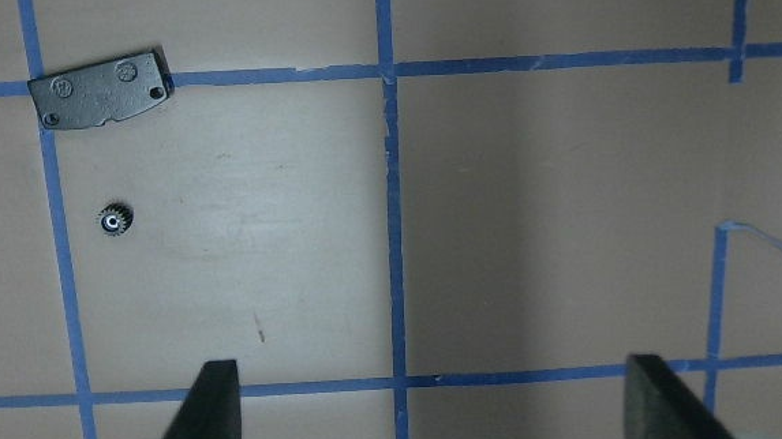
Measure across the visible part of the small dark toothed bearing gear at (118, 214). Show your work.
Physical size ≈ 2.4 cm
Edge pixels: (103, 230), (127, 206)
Size in the image = √((127 − 103)² + (230 − 206)²) = 34 px
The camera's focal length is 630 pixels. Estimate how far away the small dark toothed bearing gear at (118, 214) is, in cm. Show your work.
Depth = focal length × physical size ÷ size in the image = 630 × 2.4 ÷ 34 = 44.5 cm
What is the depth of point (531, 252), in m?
0.47
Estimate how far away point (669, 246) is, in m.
0.47
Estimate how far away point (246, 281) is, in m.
0.47
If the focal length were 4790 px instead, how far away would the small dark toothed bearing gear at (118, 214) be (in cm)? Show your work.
Depth = focal length × physical size ÷ size in the image = 4790 × 2.4 ÷ 34 = 338.1 cm
